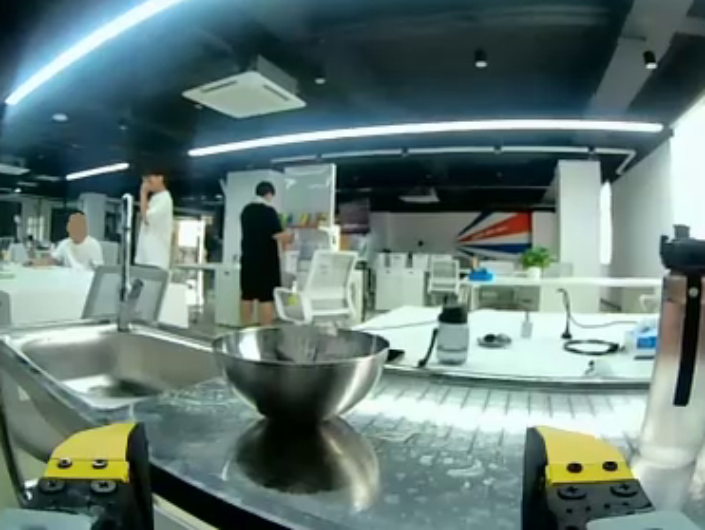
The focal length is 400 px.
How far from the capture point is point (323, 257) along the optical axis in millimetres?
3112

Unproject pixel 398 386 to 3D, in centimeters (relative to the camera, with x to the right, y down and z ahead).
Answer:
(6.7, 17.7, 56.5)

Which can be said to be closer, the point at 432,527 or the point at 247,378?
the point at 432,527

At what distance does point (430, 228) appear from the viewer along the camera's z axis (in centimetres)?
512.5

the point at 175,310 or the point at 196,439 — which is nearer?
the point at 196,439

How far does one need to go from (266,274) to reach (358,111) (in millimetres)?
2145

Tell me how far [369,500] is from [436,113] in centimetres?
476.5

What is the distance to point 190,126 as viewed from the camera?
4549mm

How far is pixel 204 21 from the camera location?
103.70 inches

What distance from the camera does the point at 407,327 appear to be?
124.8 cm

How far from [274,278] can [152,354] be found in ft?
10.96

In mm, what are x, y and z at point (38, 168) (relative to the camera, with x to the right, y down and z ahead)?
(-4850, -1411, 4692)

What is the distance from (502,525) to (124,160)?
6.12 metres

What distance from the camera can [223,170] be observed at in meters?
5.22

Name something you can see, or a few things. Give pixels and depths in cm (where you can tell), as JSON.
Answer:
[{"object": "small dark cup", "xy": [451, 333], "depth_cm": 85.1}, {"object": "clear water bottle", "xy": [685, 350]}, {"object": "ribbed steel drainboard", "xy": [474, 464], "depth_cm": 32.1}, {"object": "sink basin", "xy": [101, 363], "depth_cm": 76.6}, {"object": "shiny steel bowl", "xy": [301, 369], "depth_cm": 35.6}]

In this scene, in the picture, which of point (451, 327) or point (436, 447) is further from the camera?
point (451, 327)

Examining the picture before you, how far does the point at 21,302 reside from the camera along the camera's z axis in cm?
130.7

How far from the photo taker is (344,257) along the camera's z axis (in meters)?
3.25
